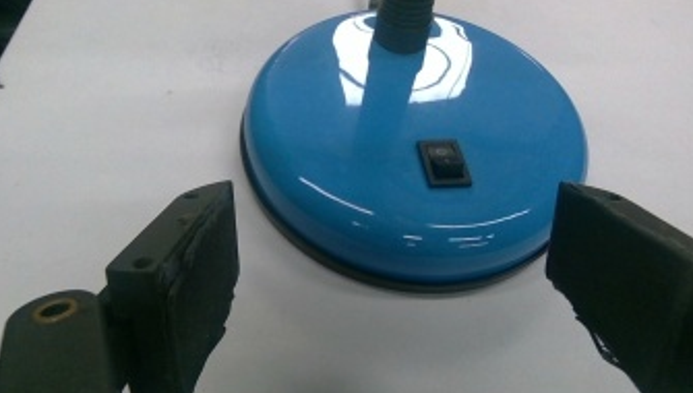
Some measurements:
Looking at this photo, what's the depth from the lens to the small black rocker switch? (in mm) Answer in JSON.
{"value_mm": 158}
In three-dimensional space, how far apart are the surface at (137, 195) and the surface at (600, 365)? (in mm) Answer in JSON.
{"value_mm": 174}
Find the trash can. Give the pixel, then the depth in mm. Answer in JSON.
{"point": null, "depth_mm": null}
